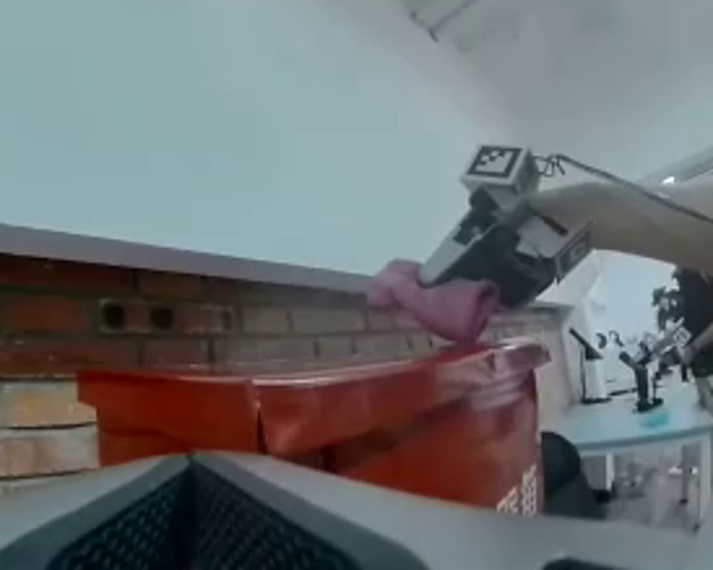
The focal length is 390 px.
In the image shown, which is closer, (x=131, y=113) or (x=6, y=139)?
(x=6, y=139)

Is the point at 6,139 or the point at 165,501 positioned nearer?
the point at 165,501

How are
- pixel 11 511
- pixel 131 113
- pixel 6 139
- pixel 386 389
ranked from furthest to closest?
1. pixel 131 113
2. pixel 6 139
3. pixel 386 389
4. pixel 11 511

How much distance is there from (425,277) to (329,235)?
0.221 m

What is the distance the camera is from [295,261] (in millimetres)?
555

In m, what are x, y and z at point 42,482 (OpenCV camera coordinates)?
(-0.330, 0.243, 0.319)

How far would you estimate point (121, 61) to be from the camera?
0.388 m

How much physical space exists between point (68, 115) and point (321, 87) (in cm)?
57.9

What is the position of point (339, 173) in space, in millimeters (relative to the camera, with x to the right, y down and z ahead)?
(-24, -206, 728)

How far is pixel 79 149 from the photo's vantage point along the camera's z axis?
31.7 cm

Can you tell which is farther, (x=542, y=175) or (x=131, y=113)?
(x=542, y=175)

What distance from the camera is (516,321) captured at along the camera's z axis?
1.998 meters

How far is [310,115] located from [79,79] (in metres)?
0.451

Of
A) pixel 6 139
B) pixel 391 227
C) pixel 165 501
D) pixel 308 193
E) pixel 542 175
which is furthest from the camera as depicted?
pixel 391 227

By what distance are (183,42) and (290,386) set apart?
1.955 ft

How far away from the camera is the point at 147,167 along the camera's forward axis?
15.14 inches

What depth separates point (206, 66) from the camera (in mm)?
521

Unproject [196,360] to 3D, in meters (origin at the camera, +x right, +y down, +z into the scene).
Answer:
(-0.227, 0.116, 0.537)

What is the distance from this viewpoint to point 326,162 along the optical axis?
2.313 ft

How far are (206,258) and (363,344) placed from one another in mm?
509

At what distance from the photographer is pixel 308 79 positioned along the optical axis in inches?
29.73

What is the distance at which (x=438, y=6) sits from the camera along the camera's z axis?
1823 millimetres

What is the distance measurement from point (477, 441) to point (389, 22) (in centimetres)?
165.9
